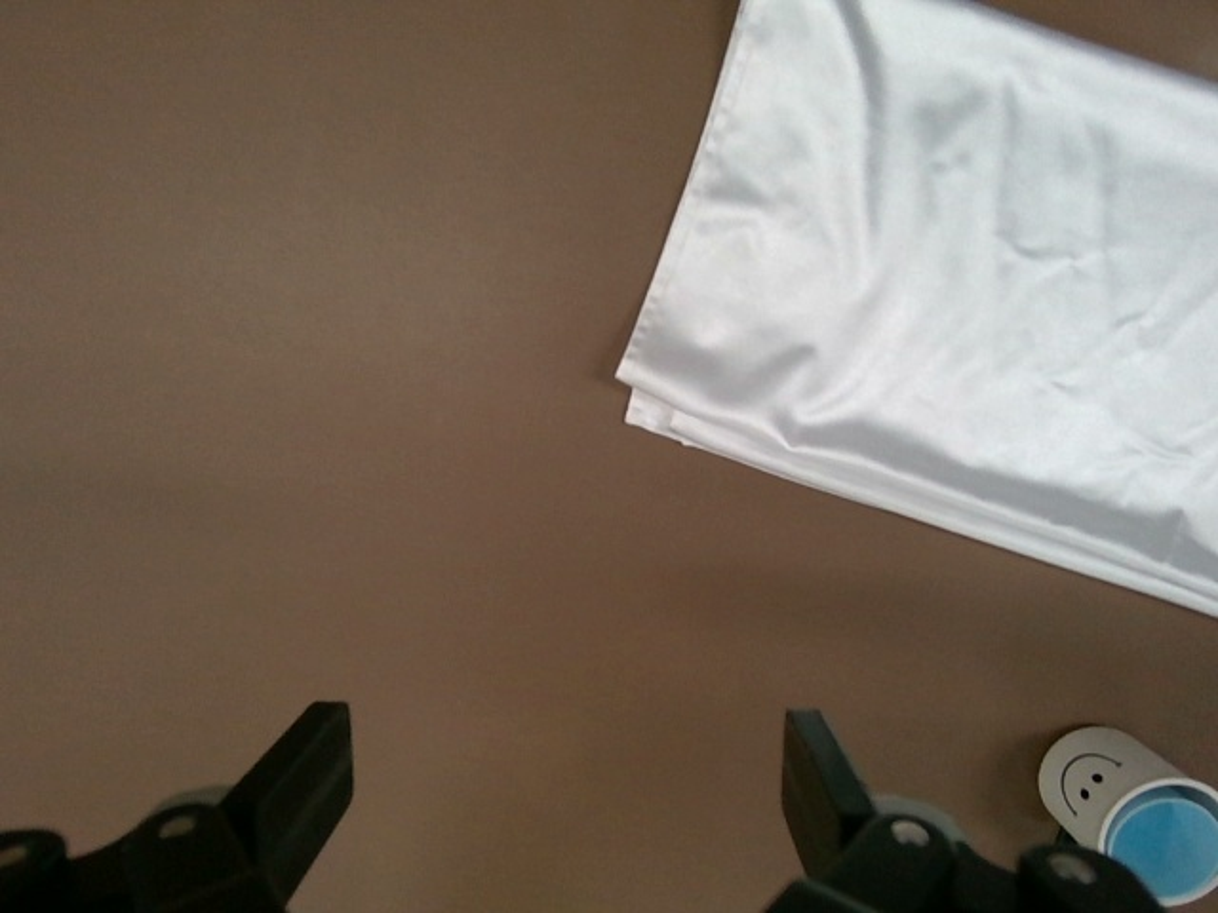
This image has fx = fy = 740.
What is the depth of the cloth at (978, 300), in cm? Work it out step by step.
Physical span ≈ 35.2 cm
Endpoints: (909, 516), (1063, 38)
Apparent span = √((1063 − 909)² + (516 − 38)²) = 502 px
Distance from the camera = focal length × physical span / apparent span = 740 × 35.2 / 502 = 51.9 cm
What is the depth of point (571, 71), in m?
0.520
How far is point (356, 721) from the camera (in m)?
0.586
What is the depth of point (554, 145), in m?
0.526
